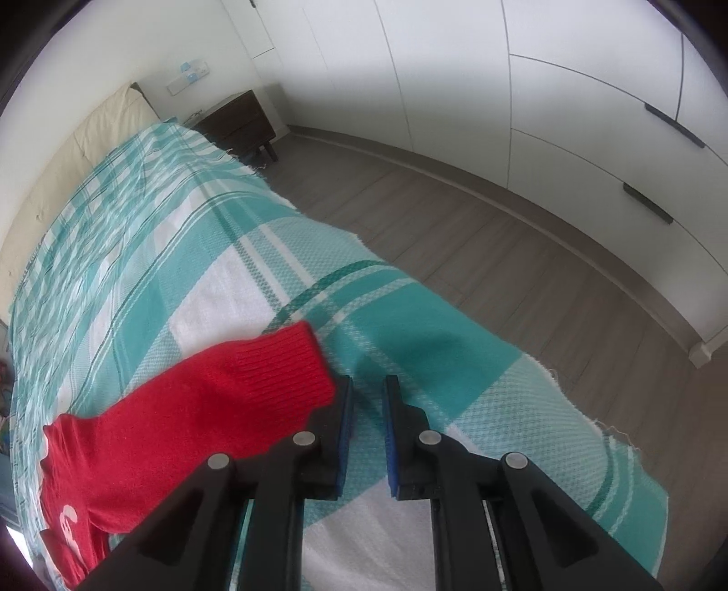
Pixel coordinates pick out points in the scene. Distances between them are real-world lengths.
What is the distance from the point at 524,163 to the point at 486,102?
0.191 meters

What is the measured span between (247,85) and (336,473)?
1.880 meters

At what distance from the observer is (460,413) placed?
0.352ft

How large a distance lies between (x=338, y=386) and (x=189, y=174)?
1.312 feet

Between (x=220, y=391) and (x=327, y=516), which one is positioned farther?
(x=220, y=391)

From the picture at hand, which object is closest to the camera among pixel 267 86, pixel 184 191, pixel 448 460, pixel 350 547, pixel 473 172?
pixel 448 460

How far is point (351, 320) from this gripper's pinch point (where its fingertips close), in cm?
3.4

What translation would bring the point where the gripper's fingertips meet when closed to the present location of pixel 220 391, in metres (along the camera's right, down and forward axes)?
(-0.081, 0.007, 0.005)

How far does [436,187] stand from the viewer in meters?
0.891

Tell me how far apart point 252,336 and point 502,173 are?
81.1 centimetres

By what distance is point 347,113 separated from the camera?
0.973 meters

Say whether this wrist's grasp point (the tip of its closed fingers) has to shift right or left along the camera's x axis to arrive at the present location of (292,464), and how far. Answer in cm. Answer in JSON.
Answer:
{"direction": "left", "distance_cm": 2.1}

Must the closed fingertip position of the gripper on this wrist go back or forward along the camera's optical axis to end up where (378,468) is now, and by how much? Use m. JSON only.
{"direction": "back", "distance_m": 0.022}

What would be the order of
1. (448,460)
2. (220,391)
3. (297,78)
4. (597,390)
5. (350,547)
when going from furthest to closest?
(297,78), (597,390), (220,391), (350,547), (448,460)

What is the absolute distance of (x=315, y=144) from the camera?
129.8 centimetres

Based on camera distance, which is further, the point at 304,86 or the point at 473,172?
the point at 304,86

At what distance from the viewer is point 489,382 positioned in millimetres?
111

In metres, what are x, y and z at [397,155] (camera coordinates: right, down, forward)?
(0.120, -0.621, 0.978)

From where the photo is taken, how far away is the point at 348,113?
3.163 ft

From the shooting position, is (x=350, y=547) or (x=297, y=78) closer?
(x=350, y=547)

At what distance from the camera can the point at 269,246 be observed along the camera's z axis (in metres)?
0.166

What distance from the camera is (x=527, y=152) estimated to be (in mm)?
542

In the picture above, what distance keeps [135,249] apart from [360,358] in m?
0.336

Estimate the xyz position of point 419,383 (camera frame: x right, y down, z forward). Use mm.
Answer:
(23, 31, 117)

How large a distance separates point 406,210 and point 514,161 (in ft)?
1.287

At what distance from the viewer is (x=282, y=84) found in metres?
1.077

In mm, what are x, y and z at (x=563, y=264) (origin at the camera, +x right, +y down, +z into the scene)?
(552, -134, 638)
